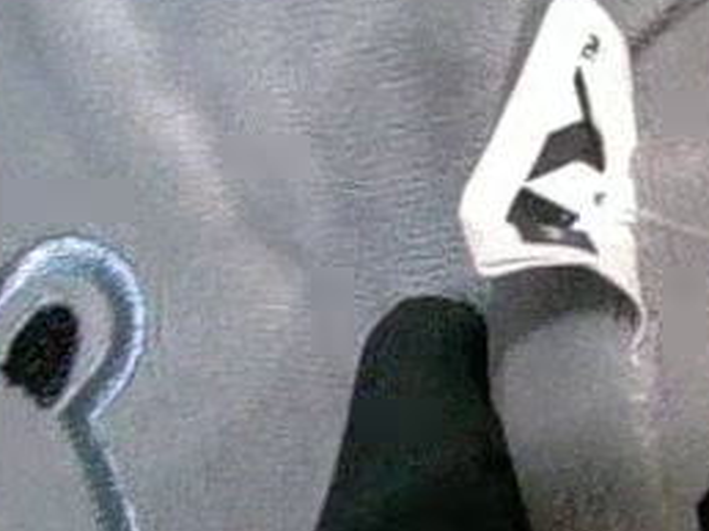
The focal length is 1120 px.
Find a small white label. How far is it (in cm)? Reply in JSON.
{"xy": [550, 188], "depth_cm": 8.5}
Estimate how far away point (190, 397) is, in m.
0.107
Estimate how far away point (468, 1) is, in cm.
9.9
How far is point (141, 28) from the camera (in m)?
0.115
